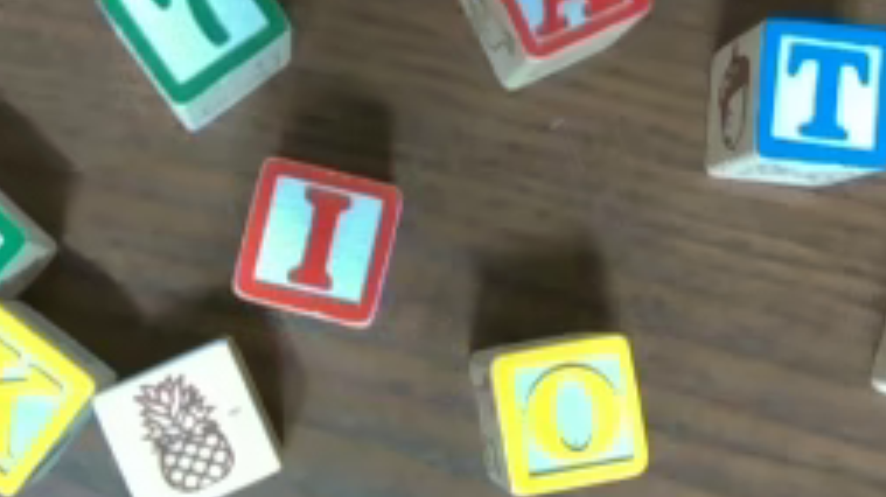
Question: If I put my fingers on the right side of the pineapple-picture cube at x=180, y=414, from the camera's view, are they between the pineapple-picture cube at x=180, y=414 and the yellow-faced cube at x=555, y=386?
Answer: yes

Question: From this camera angle, which side of the pineapple-picture cube at x=180, y=414 should you search to find the yellow-faced cube at x=555, y=386: left or right?
Answer: right

